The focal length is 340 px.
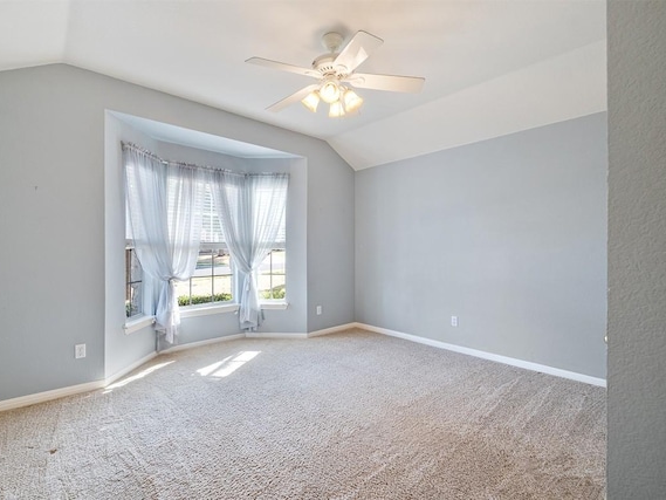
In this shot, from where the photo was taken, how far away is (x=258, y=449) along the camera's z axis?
6.85 feet

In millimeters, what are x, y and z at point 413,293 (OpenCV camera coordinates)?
(1051, 565, 4496)

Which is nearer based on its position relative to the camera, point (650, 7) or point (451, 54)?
point (650, 7)

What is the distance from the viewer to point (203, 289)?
4325mm

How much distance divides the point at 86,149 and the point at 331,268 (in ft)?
10.3

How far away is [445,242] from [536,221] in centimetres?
100

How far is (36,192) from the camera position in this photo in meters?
2.59

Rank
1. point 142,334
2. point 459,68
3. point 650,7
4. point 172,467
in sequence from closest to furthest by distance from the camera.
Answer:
point 650,7 → point 172,467 → point 459,68 → point 142,334

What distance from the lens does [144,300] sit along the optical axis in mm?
3777

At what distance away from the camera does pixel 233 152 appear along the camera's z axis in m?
4.36

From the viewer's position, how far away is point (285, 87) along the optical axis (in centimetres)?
312

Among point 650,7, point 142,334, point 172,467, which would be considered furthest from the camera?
point 142,334

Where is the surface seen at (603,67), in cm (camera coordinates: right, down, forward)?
(209, -142, 272)

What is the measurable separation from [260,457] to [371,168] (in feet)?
12.9

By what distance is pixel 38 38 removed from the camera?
223 centimetres

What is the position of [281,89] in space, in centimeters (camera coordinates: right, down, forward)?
(-49, -151, 318)

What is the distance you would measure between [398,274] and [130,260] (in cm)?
327

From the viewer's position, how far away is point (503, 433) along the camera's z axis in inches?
91.3

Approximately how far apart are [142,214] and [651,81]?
3.83 m

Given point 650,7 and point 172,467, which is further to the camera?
point 172,467

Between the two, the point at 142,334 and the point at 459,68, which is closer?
the point at 459,68

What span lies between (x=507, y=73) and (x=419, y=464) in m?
3.08

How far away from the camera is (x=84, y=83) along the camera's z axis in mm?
2800
